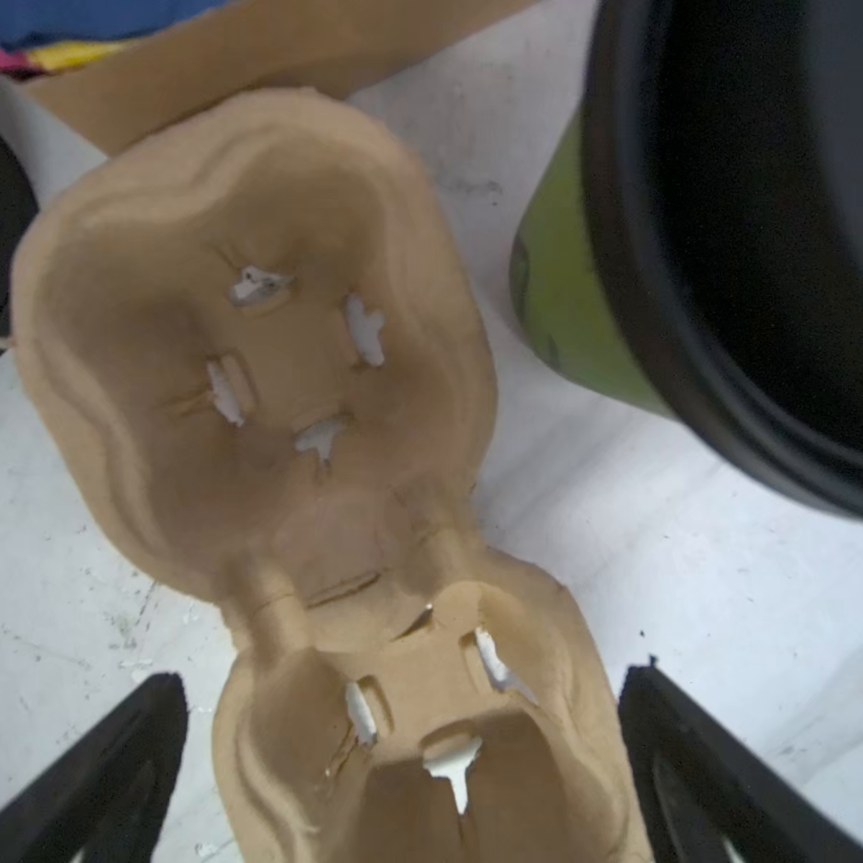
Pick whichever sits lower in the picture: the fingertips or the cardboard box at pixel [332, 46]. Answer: In the picture, the fingertips appear lower than the cardboard box at pixel [332, 46].
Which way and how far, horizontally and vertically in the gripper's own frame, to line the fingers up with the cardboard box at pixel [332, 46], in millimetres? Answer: Move 18 millimetres to the left and 113 millimetres up.
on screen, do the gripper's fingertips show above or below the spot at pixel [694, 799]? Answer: In the shot, the gripper's fingertips are above the spot at pixel [694, 799].
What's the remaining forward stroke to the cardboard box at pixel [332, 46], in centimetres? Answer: Around 9.0 centimetres forward.
